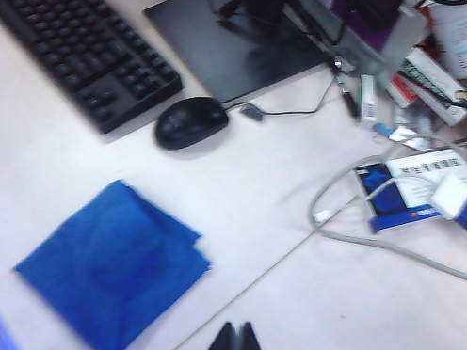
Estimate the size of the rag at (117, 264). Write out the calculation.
Physical size ≈ 15.8 cm
Edges: (71, 216), (163, 313)
Size in the image = √((163 − 71)² + (313 − 216)²) = 134 px
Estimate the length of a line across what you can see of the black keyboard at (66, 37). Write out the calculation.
Physical size ≈ 13.6 cm
Edges: (38, 63), (105, 2)
Size in the image = √((105 − 38)² + (63 − 2)²) = 91 px
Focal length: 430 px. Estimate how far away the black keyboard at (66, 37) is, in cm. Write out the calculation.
Depth = focal length × physical size / size in the image = 430 × 13.6 / 91 = 64.3 cm
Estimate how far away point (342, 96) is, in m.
0.708
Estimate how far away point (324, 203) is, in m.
0.599
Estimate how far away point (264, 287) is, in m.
0.523
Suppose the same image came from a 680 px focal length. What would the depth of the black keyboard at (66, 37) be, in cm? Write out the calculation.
Depth = focal length × physical size / size in the image = 680 × 13.6 / 91 = 101.6 cm
